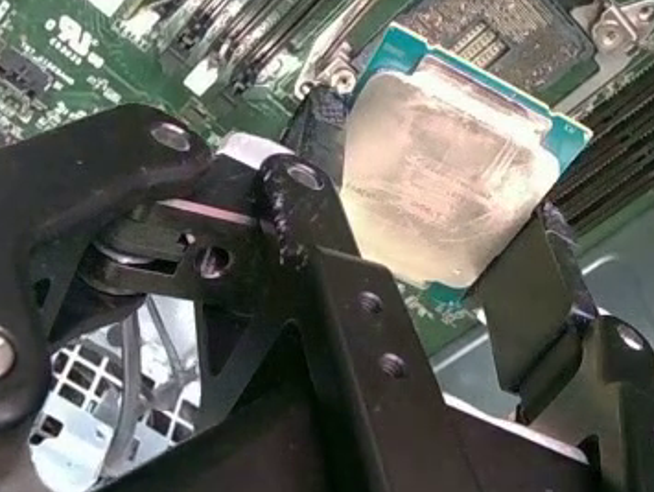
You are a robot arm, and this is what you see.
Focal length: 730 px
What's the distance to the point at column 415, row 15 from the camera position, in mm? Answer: 221 mm
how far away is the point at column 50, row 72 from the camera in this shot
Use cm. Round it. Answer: 25 cm
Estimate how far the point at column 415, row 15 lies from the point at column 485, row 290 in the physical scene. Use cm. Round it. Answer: 11 cm
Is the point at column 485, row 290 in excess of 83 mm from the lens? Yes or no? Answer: Yes
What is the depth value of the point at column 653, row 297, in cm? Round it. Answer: 24 cm
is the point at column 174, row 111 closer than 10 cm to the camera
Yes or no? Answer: No
